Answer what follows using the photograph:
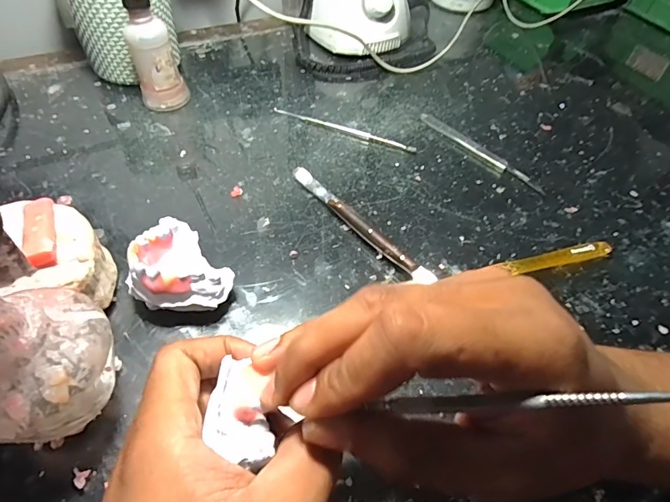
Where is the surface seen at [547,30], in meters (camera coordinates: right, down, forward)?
(0.296, -0.308, 0.585)

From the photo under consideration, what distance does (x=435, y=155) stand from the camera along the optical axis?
384 mm

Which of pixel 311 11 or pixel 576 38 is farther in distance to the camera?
pixel 576 38

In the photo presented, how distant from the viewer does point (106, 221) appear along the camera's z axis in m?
0.315

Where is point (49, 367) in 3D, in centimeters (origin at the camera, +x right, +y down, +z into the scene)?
(-12.5, 5.1, 18.4)

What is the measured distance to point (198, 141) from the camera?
1.245 ft

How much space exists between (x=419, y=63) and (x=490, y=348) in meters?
0.443

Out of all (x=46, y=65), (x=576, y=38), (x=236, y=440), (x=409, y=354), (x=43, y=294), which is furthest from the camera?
(x=576, y=38)

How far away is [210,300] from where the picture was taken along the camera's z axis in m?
0.255

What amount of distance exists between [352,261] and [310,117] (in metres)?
0.179

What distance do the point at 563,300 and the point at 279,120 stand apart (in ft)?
0.948

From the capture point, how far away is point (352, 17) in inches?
18.18

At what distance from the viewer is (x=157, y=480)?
0.415 ft

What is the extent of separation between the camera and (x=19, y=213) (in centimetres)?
25.2

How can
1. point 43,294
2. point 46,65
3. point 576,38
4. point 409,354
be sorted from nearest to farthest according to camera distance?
1. point 409,354
2. point 43,294
3. point 46,65
4. point 576,38

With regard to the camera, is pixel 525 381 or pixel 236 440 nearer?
pixel 525 381

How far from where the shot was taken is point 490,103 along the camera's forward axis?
0.442 m

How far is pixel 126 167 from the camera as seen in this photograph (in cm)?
35.2

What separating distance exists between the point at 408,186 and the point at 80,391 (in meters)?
0.270

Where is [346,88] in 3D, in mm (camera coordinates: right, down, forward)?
(12, -174, 450)

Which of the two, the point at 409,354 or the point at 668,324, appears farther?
the point at 668,324

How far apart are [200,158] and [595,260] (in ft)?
1.077

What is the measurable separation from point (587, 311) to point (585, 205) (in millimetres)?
108
